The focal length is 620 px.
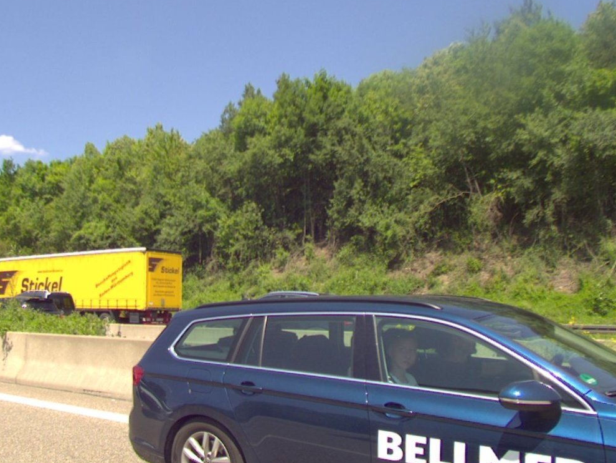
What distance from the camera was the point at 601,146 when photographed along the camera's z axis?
102ft

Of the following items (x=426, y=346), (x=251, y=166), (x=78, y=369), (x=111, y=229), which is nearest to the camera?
(x=426, y=346)

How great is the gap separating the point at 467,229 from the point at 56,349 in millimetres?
32260

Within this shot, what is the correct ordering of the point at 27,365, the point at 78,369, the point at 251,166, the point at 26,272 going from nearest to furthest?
the point at 78,369, the point at 27,365, the point at 26,272, the point at 251,166

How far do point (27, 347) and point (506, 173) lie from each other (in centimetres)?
2887

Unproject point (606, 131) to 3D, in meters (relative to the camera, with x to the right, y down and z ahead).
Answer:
(13.22, -4.25, 31.47)

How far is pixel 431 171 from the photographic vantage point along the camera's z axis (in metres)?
38.5

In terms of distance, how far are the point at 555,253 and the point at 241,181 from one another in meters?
20.7

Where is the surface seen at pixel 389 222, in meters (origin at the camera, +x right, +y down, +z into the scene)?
(4.59, -0.47, 37.90)

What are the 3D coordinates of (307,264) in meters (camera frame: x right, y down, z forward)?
(-0.14, 2.10, 41.48)

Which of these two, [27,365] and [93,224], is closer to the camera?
[27,365]

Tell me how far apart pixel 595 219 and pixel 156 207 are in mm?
28309

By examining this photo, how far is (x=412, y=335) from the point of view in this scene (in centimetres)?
352

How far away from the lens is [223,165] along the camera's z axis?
45470 mm

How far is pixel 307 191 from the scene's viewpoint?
143ft

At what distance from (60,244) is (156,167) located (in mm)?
15845

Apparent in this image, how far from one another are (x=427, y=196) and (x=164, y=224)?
19.3m

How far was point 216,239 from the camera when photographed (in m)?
44.1

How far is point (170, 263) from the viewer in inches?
1109

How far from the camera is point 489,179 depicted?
37.8m

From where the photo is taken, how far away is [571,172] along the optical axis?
34.0 metres

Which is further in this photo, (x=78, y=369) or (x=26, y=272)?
(x=26, y=272)
